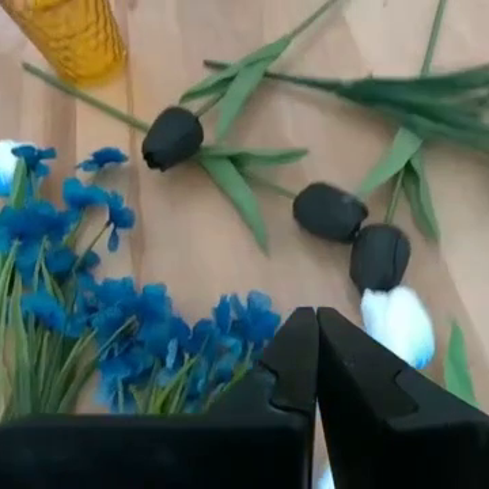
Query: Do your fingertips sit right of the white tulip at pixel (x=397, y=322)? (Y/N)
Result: N
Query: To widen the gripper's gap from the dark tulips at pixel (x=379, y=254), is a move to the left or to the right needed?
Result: Left
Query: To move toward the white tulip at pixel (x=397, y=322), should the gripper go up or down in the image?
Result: Down
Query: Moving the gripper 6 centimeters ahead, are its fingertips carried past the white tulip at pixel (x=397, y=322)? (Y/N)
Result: N
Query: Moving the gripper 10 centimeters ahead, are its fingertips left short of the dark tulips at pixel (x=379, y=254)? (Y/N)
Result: Y
